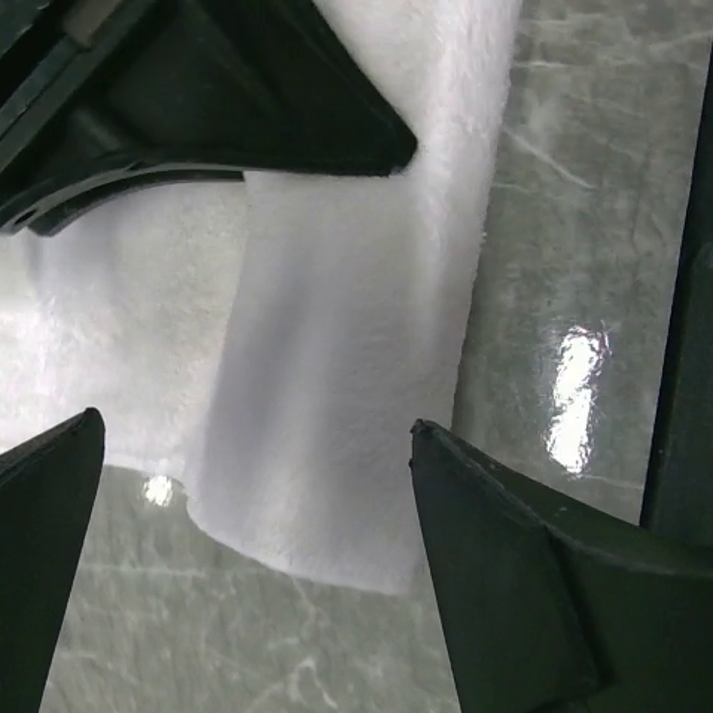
the white terry towel @ (259, 334) from gripper fingertips:
0.086 m.
